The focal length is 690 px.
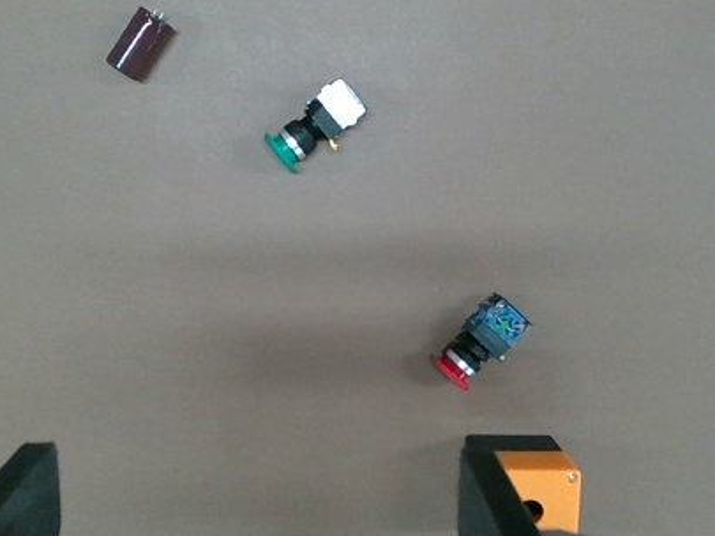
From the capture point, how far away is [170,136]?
0.541m

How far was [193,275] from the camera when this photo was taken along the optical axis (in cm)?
56.5

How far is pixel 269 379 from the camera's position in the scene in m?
0.586

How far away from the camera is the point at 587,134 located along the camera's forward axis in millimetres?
560

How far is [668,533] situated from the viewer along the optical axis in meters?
0.632

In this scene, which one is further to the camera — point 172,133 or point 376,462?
point 376,462

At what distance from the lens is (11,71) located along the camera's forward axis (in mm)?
524

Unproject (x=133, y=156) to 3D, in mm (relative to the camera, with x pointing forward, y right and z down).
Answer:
(543, -184, -92)

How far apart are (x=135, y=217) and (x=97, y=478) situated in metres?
0.234

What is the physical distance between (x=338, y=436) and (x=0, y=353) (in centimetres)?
29.8

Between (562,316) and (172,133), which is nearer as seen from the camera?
(172,133)

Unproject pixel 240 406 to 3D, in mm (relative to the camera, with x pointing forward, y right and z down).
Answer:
(590, -100, 118)

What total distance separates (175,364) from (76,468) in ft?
0.429

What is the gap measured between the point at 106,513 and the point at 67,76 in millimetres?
379

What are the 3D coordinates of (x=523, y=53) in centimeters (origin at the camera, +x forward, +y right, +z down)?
(54.4, 13.2, -17.2)

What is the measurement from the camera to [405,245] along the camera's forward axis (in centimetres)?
57.0

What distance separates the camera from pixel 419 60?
0.541 meters

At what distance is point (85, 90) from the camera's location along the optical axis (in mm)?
530

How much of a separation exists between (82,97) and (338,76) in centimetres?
20.9

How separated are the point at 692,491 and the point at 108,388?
1.681ft
